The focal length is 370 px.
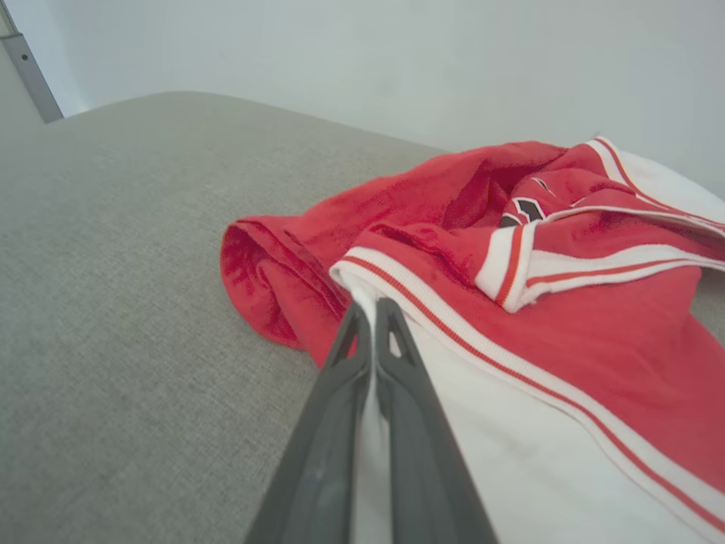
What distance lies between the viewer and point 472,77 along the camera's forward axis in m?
0.439

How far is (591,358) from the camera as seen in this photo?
0.129 meters

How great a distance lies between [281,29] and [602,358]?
0.600 metres

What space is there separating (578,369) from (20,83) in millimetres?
1149

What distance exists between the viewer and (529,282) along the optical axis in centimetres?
15.1

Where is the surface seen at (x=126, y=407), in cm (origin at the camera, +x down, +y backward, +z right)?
(5.5, -15.0, -9.5)

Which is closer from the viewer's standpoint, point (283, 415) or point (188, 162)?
point (283, 415)

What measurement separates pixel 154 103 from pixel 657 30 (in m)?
0.530

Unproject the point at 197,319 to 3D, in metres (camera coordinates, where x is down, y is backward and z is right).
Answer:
(0.022, -0.179, -0.078)

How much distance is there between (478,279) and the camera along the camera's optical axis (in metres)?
0.145

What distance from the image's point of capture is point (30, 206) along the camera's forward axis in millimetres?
274

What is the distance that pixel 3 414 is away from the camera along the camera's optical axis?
15.5 centimetres

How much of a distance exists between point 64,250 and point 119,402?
0.129 metres

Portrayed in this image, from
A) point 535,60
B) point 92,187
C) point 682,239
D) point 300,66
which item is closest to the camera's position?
point 682,239

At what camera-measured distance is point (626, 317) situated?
0.142m

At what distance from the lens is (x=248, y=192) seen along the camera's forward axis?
26.6cm

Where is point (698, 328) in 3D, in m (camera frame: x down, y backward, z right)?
(0.025, -0.155, 0.155)

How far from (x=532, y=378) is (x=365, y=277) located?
0.069 metres

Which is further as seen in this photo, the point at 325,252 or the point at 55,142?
the point at 55,142

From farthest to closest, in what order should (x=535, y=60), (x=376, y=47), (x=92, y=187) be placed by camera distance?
(x=376, y=47) → (x=535, y=60) → (x=92, y=187)

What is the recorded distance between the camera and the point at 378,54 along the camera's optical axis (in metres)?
0.489

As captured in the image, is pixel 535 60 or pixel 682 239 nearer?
pixel 682 239

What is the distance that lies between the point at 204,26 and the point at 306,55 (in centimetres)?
20.8
